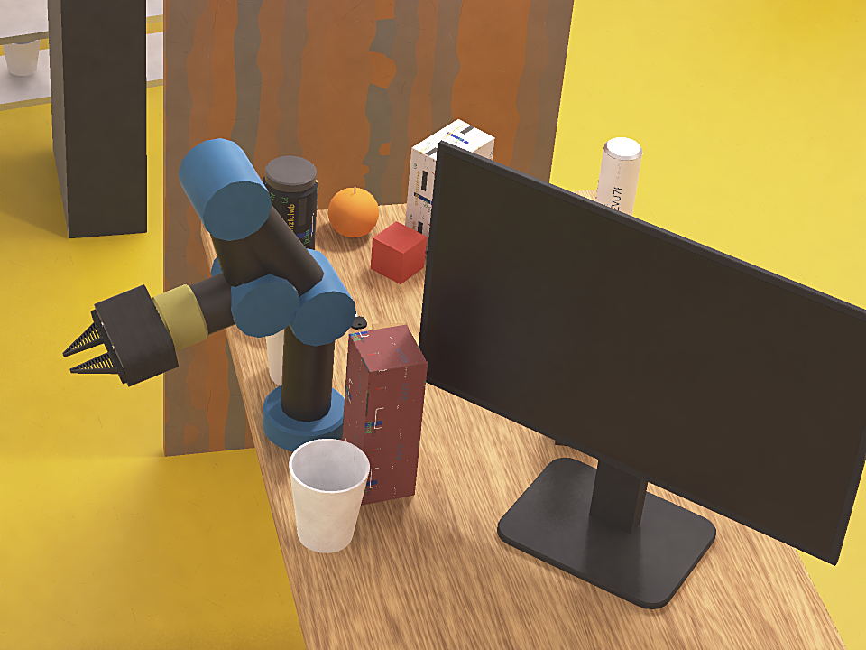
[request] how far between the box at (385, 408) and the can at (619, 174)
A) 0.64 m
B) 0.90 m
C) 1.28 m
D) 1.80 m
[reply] A) 0.64 m
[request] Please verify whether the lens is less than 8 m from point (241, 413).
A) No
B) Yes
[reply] B) Yes
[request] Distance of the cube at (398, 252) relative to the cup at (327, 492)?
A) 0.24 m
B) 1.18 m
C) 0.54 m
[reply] C) 0.54 m
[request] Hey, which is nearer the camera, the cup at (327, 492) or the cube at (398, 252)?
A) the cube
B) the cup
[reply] B) the cup
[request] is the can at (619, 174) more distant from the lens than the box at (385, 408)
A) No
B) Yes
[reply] B) Yes
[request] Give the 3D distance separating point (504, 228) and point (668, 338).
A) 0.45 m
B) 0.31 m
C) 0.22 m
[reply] C) 0.22 m
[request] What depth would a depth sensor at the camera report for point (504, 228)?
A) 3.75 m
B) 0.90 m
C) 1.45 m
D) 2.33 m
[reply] D) 2.33 m
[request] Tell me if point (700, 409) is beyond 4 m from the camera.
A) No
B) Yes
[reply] A) No
